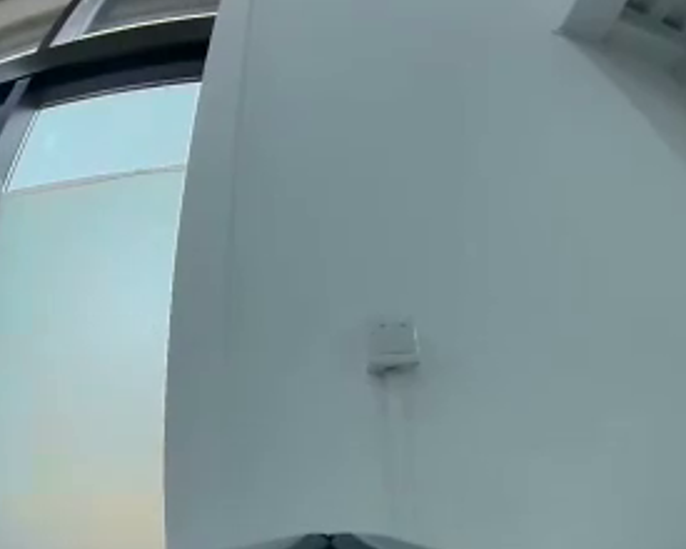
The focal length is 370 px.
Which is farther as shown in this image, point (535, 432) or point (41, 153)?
point (41, 153)

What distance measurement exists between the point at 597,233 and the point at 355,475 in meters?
0.753

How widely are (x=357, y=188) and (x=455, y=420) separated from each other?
481 millimetres

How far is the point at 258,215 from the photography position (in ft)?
2.347

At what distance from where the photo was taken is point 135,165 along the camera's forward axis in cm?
118.9

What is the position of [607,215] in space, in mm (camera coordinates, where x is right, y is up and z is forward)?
(637, 161, 827)

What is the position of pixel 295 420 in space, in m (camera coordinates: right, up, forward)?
(-0.073, -0.225, 0.547)

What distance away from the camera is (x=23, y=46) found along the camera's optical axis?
4.992 ft

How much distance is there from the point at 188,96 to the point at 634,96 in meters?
1.627

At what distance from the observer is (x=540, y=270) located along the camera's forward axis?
727 mm

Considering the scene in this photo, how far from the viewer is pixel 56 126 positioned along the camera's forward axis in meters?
1.297

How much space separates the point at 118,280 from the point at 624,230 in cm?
133.3

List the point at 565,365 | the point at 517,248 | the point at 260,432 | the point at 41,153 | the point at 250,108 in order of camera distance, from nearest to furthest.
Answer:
the point at 260,432 → the point at 565,365 → the point at 517,248 → the point at 250,108 → the point at 41,153

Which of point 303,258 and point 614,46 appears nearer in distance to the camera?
point 303,258

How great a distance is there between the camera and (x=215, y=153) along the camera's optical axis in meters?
0.758

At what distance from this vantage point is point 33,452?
0.729 m

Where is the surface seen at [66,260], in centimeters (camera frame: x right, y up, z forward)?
(-84.2, 7.0, 99.7)

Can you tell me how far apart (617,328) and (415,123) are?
63.3 centimetres

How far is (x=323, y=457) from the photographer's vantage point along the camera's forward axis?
0.524m

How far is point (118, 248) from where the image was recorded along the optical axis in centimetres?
102.3

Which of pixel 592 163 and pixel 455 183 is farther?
pixel 592 163

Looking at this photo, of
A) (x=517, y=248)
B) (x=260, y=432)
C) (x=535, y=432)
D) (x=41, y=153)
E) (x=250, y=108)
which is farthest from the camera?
(x=41, y=153)

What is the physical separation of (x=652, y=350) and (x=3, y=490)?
5.318 ft
